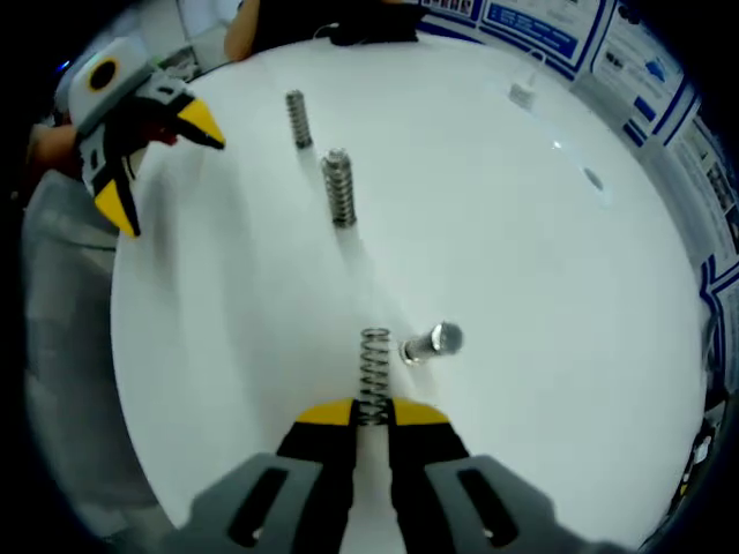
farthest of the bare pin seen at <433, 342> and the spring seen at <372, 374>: The spring.
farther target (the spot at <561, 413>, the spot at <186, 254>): The spot at <186, 254>.
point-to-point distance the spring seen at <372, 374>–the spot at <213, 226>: 0.156 m.
